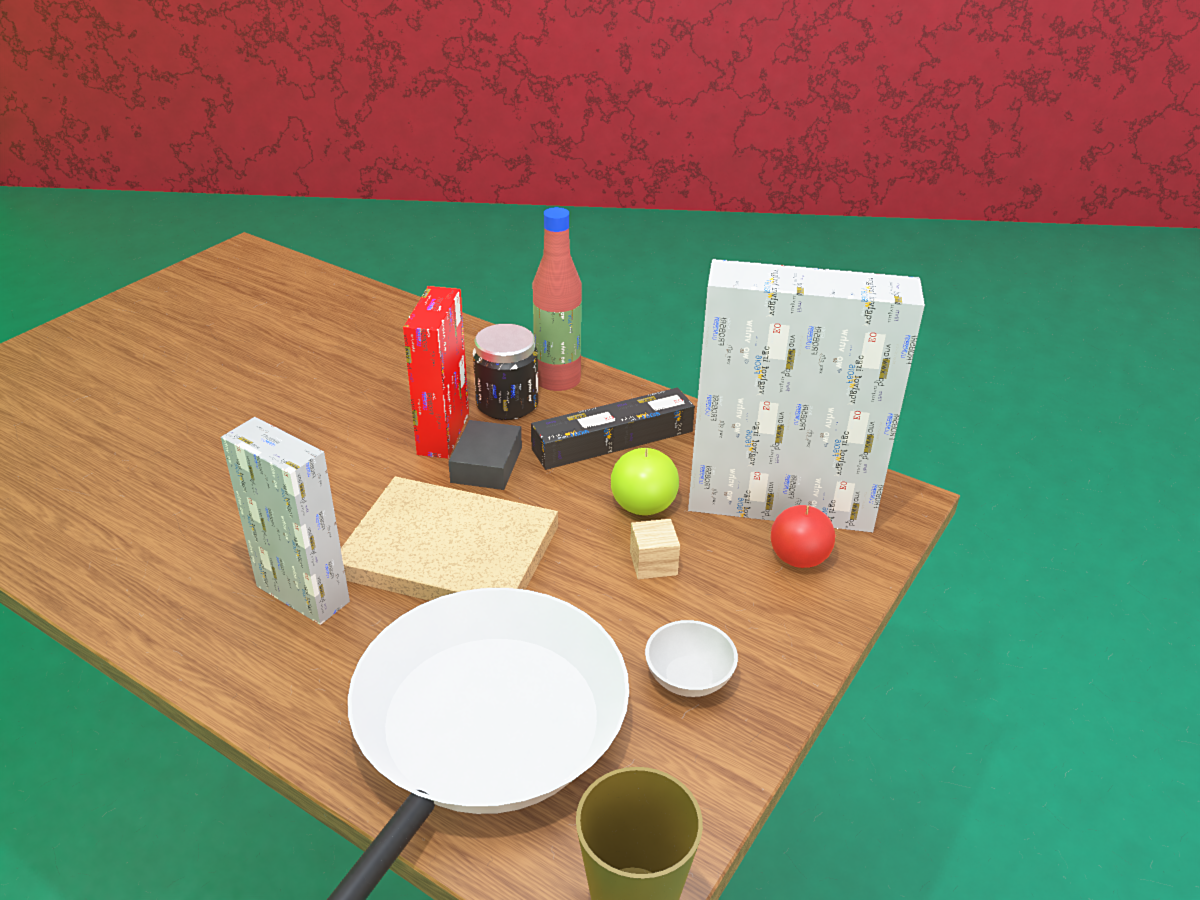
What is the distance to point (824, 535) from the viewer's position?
107.5 cm

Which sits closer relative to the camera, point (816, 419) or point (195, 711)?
point (195, 711)

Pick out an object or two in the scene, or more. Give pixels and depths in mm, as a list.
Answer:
- box (801, 390): 1063 mm

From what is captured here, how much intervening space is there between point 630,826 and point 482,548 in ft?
1.21

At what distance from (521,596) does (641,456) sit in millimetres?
222

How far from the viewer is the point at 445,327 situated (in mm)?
1172

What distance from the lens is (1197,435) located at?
2.73 meters

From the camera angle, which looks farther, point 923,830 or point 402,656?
point 923,830

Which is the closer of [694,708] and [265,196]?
[694,708]

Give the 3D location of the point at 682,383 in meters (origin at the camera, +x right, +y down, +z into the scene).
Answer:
(0.223, -0.180, 2.881)

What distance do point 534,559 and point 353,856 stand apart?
0.92 meters

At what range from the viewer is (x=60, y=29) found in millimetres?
3501

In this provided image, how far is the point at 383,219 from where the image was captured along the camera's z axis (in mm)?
3675

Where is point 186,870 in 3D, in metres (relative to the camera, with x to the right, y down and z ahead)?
(-0.665, 0.676, 1.713)

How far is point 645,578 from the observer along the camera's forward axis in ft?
3.58

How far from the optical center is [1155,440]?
2.71 meters

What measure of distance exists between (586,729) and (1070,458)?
2086mm

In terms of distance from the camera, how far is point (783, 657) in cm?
100.9
